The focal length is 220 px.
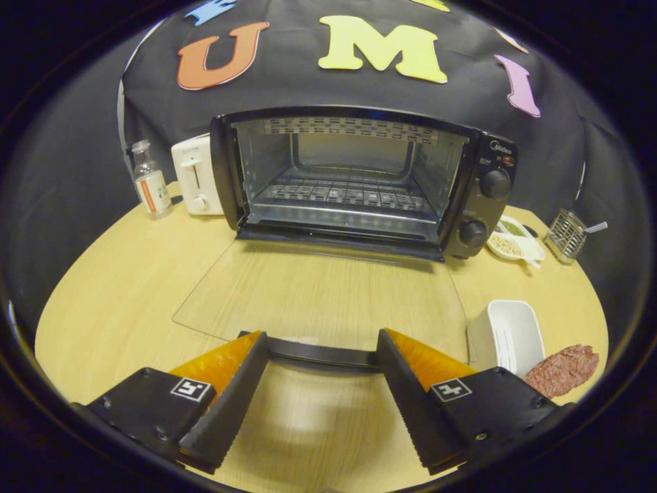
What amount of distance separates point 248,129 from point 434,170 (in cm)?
26.6

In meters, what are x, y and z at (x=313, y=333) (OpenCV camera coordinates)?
(-0.014, 0.093, 0.192)

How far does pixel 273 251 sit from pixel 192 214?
0.782 feet

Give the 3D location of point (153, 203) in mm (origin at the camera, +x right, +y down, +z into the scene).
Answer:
(-363, -106, 341)

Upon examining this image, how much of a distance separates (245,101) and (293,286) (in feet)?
1.970

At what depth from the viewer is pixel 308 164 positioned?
438 millimetres

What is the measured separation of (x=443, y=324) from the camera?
198mm

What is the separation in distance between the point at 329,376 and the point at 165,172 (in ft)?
2.630

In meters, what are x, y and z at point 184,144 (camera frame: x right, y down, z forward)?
(-0.241, -0.198, 0.271)

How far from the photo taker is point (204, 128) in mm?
492

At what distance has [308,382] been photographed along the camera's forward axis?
0.150m

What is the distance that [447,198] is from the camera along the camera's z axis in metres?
0.236

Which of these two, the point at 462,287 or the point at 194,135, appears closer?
the point at 462,287

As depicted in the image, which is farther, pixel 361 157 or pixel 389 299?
pixel 361 157

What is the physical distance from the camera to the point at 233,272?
0.255 m

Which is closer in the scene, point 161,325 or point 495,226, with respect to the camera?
point 161,325

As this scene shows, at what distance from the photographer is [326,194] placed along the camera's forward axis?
0.341 meters

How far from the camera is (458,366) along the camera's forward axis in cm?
8.1

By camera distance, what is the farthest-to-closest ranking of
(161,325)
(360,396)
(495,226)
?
(495,226), (161,325), (360,396)

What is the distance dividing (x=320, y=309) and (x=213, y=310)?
0.381 feet

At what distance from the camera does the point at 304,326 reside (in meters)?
0.198

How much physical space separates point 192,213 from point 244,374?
378mm

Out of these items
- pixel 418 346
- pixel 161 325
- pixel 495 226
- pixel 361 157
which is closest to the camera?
pixel 418 346
